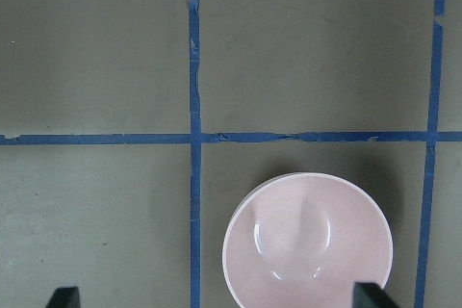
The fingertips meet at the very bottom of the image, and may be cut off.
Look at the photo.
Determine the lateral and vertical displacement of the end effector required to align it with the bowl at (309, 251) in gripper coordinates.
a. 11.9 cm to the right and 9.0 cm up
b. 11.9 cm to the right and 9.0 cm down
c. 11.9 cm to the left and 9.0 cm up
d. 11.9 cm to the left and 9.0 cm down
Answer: b
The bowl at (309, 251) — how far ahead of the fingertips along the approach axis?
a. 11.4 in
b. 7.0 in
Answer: a
